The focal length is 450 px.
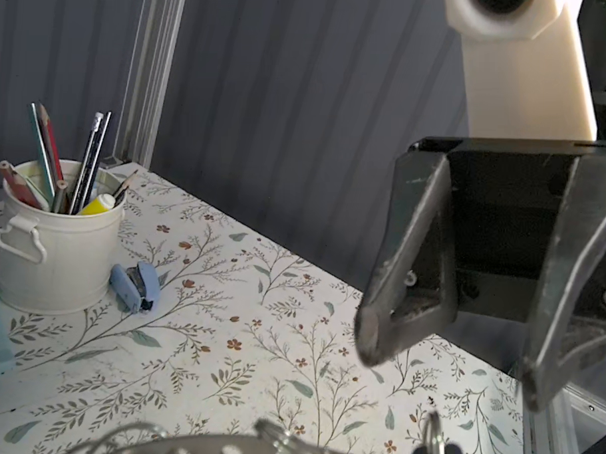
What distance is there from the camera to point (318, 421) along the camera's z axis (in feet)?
1.674

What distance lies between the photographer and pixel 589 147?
13.8cm

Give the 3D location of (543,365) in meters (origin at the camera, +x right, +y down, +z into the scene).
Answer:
(0.057, 0.032, 0.097)

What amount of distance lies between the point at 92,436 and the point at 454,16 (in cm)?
44.2

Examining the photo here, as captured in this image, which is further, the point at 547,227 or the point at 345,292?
the point at 345,292

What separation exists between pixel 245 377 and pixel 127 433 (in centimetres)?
11.8

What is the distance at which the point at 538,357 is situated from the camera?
0.314 feet

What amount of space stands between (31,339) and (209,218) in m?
0.291

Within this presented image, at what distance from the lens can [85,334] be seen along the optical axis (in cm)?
53.0

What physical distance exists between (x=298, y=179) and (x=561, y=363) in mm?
666

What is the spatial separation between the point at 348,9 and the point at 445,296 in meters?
0.557

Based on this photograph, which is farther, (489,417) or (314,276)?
(314,276)

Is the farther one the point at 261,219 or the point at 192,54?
the point at 261,219

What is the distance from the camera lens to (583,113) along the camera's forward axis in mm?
142

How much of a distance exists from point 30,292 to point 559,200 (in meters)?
0.511

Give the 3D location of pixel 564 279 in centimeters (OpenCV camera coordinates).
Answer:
(6.8, 1.3, 10.5)

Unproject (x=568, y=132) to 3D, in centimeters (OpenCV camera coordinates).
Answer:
(9.9, -3.3, 14.9)

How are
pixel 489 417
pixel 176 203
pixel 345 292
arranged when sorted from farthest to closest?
pixel 176 203 > pixel 345 292 > pixel 489 417

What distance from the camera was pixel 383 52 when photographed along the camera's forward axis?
2.076ft

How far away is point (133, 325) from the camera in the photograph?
55.3 centimetres

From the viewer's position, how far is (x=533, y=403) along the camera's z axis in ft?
0.322

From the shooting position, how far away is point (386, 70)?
2.098 feet

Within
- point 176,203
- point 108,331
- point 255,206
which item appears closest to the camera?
point 108,331
